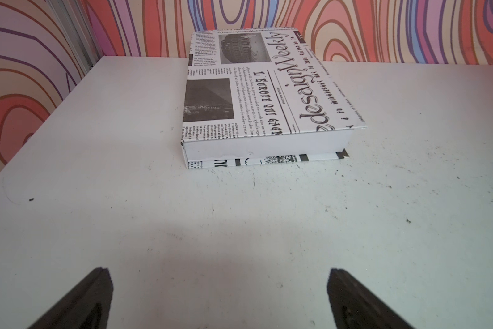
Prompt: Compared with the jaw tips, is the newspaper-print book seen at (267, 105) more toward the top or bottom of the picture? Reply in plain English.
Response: The newspaper-print book seen at (267, 105) is closer to the top edge than the jaw tips.

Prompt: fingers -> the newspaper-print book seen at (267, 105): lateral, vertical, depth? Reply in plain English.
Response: Move 39 millimeters right, 40 millimeters up and 161 millimeters forward.

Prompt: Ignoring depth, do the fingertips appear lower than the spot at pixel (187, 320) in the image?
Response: No.

